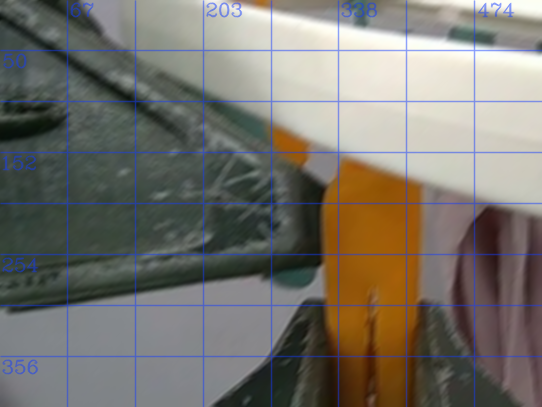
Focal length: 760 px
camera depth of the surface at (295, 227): 101 millimetres
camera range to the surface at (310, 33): 105 millimetres
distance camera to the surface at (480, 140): 83 millimetres
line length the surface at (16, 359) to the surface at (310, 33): 590 millimetres
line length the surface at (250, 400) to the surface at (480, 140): 43 millimetres
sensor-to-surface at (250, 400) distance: 96 millimetres
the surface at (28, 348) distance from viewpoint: 635 millimetres
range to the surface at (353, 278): 116 millimetres
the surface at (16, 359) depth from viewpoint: 638 millimetres
